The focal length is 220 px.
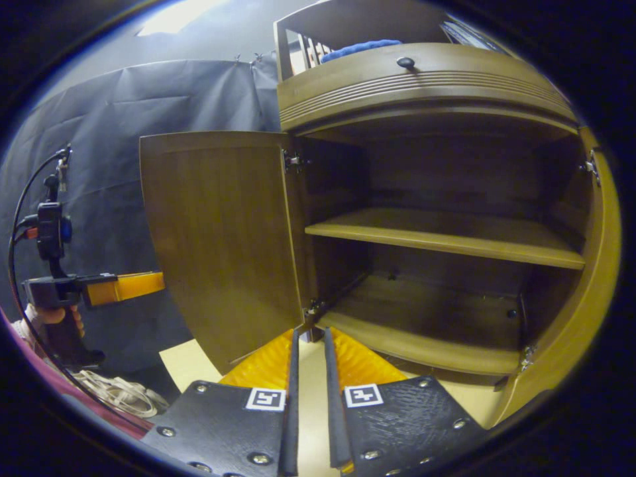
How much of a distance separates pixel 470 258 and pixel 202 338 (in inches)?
28.23

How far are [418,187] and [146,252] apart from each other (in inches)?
41.92

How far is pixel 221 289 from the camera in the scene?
31.1 cm

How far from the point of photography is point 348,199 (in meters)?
0.573

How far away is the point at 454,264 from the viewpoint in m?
0.569

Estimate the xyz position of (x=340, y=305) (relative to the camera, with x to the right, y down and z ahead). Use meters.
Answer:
(0.071, 0.227, 0.610)

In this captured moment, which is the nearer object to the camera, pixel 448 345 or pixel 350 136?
pixel 448 345

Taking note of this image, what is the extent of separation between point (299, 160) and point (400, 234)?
0.815ft

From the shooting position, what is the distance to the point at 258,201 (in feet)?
1.127

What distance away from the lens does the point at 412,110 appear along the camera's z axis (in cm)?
22.4

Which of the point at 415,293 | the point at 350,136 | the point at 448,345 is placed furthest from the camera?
the point at 415,293

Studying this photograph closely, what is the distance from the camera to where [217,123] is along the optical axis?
691 mm

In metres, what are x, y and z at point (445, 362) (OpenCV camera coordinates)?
(0.277, 0.292, 0.318)

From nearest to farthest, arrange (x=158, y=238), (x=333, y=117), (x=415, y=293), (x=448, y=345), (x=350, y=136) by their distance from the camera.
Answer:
(x=158, y=238), (x=333, y=117), (x=448, y=345), (x=350, y=136), (x=415, y=293)

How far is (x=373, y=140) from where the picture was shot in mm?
554

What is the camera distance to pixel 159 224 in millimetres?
218

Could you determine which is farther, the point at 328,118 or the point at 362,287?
the point at 362,287

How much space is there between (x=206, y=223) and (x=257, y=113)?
745mm

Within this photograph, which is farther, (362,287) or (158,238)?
(362,287)

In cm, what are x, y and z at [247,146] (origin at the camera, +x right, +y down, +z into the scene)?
(-11.2, -17.0, 30.1)

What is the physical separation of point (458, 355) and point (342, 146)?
641 millimetres

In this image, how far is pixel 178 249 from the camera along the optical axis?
9.68 inches

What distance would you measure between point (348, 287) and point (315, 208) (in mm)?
351
